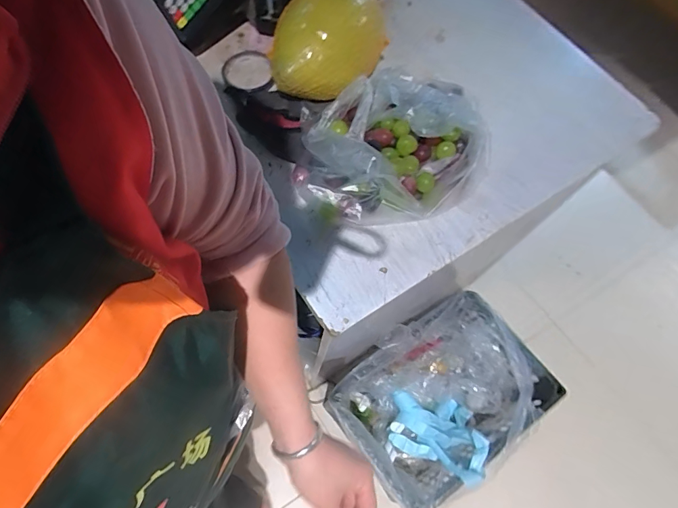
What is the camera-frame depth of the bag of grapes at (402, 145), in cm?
61.4
